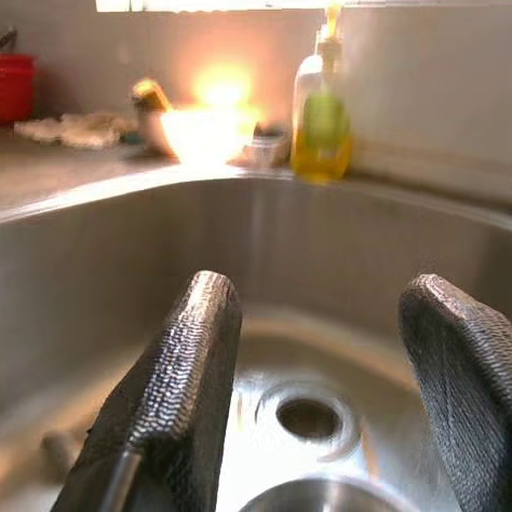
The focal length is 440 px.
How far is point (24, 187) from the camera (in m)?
0.42
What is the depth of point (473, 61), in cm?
43.5
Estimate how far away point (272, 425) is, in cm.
43.1
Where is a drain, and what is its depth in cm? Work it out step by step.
Position in the image: (310, 416)
Endpoints: (277, 415), (341, 424)
Size in pixels = √((341 − 277)² + (424 − 415)²) = 65 px
True size ≈ 6.5 cm
Depth = focal length × true size / size in pixels = 440 × 6.5 / 65 = 44.0 cm
